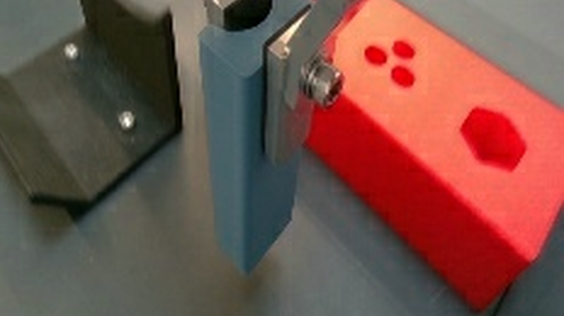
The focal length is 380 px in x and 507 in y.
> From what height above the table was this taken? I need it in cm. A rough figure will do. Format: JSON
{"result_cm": 21}
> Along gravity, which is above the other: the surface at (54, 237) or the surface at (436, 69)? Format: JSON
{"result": "surface at (436, 69)"}
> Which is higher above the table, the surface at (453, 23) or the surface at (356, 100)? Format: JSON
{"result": "surface at (453, 23)"}
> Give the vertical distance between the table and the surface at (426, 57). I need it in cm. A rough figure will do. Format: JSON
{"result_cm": 5}
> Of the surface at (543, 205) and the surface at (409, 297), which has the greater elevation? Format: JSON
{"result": "surface at (543, 205)"}
